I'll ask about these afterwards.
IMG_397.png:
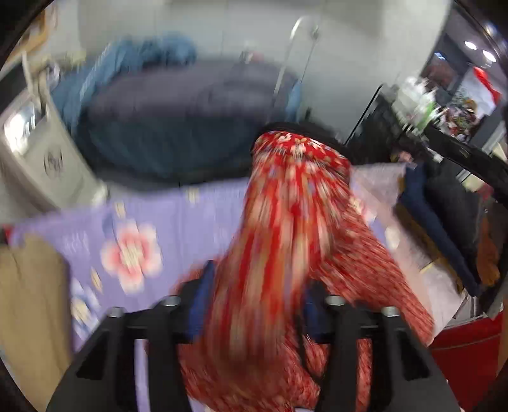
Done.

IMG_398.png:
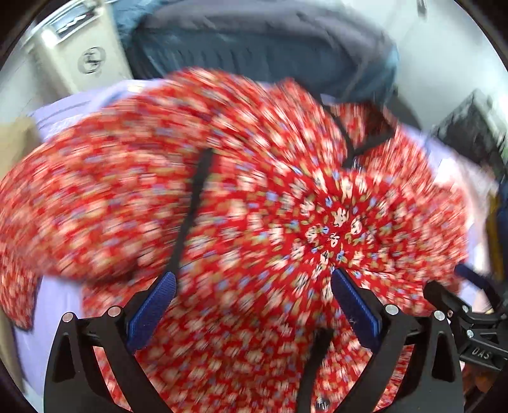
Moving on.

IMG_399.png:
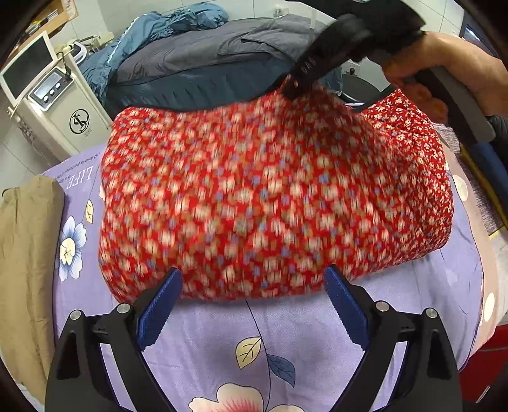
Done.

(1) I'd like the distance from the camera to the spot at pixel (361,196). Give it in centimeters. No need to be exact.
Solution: 17 cm
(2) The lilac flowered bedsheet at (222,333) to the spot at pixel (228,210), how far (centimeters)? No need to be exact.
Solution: 17 cm
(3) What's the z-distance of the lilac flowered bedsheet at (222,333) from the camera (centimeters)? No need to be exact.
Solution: 22 cm
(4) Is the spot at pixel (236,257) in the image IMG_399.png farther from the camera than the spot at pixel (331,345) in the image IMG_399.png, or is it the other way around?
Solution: The spot at pixel (331,345) in the image IMG_399.png
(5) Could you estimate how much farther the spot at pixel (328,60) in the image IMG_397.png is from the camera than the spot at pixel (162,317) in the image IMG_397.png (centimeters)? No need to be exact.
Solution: 80 cm
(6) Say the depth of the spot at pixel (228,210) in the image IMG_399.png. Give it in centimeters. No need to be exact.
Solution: 17 cm
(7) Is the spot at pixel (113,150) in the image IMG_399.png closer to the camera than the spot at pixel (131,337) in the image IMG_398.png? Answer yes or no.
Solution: No
